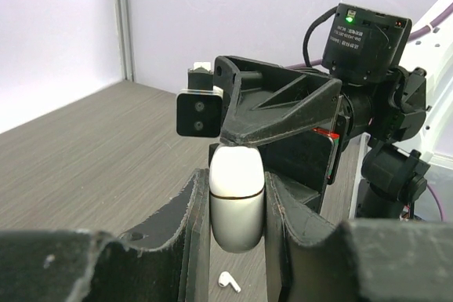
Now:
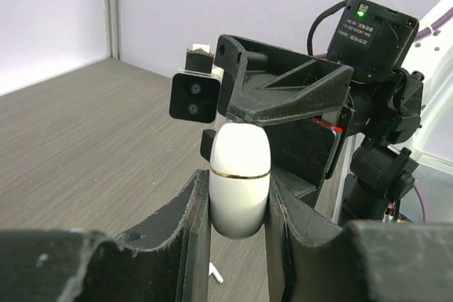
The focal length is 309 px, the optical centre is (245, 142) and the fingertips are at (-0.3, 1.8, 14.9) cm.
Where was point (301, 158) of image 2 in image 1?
[302, 165]
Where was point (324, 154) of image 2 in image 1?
[323, 160]
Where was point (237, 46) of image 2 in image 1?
[231, 67]
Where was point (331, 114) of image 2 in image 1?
[325, 124]
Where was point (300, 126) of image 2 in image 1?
[298, 136]
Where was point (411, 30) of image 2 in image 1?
[402, 30]
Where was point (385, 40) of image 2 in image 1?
[376, 43]
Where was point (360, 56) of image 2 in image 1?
[354, 60]
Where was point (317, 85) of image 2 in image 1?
[306, 101]
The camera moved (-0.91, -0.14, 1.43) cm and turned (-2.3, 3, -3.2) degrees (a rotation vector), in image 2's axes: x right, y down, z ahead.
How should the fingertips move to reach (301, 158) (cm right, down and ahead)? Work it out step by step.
Same point in image 1: (302, 165)
Lens distortion: small
With the camera's turn undone = (302, 165) rotated by (2.3, -3, 3.2) degrees = (284, 155)
Shift in x = 284 − 301 = -17 px
Pixels from centre = 284 − 245 = 39 px
Depth = (focal length × move right − pixels from centre × move ahead) / shift = (309 × (-0.91) − 39 × 1.43) / (-17) = (-281.19 − 55.77) / (-17) = -336.96 / (-17) = 19.8 cm
Right of the camera = (x − centre x) × depth / focal length = (301 − 245) × 19.8 / 309 = 3.6 cm
Down from the camera = (y − centre y) × depth / focal length = (158 − 142) × 19.8 / 309 = 1.0 cm
Offset = (right, down, depth) − fingertips = (3.6, 1.0, 19.8) − (-0.3, 1.8, 14.9) = (3.9, -0.8, 4.9) cm
Is that point where the fingertips would close? no
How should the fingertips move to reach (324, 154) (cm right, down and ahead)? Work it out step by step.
Same point in image 1: (323, 160)
Lens distortion: small
With the camera's turn undone = (323, 160) rotated by (2.3, -3, 3.2) degrees = (305, 151)
Shift in x = 305 − 324 = -19 px
Pixels from centre = 305 − 245 = 60 px
Depth = (focal length × move right − pixels from centre × move ahead) / shift = (309 × (-0.91) − 60 × 1.43) / (-19) = (-281.19 − 85.8) / (-19) = -366.99 / (-19) = 19.3 cm
Right of the camera = (x − centre x) × depth / focal length = (324 − 245) × 19.3 / 309 = 4.9 cm
Down from the camera = (y − centre y) × depth / focal length = (154 − 142) × 19.3 / 309 = 0.7 cm
Offset = (right, down, depth) − fingertips = (4.9, 0.7, 19.3) − (-0.3, 1.8, 14.9) = (5.2, -1.1, 4.4) cm
Is that point where the fingertips would close? no
